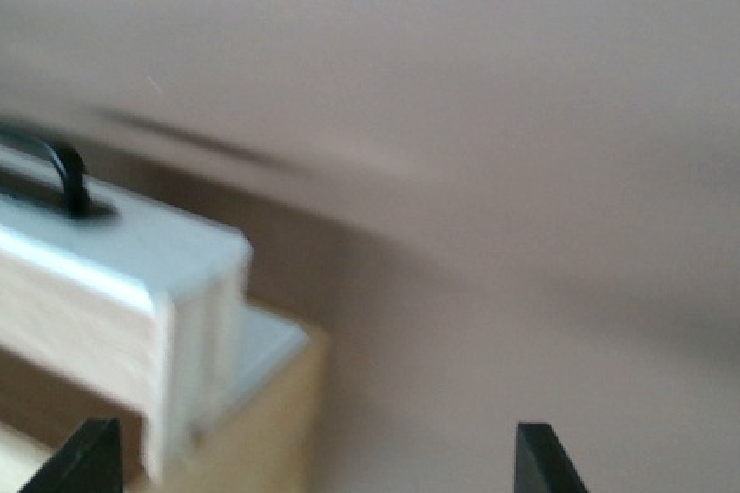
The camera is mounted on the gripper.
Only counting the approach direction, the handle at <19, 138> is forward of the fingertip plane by 7.6 inches.
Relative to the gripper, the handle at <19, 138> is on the left.
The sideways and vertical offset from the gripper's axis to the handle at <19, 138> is 6.6 inches left and 2.6 inches up.
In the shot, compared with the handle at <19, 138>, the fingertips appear lower.
